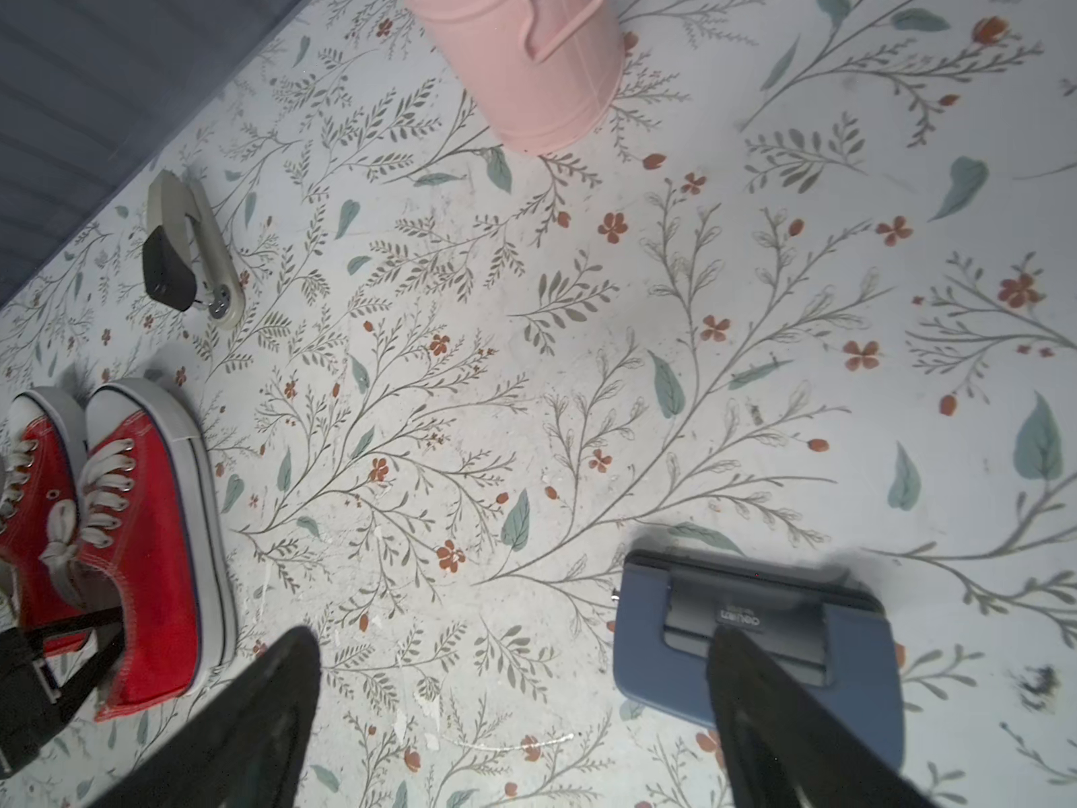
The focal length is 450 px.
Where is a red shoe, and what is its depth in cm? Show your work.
Location: (150, 534)
Opposite edges: (131, 379), (169, 698)
Span in the image = √((169 − 131)² + (698 − 379)²) = 321 px
Actual span ≈ 23.3 cm
Depth = focal length × actual span / span in the image = 450 × 23.3 / 321 = 32.7 cm
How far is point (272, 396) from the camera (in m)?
0.363
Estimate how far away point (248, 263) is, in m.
0.394
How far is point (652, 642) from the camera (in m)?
0.185
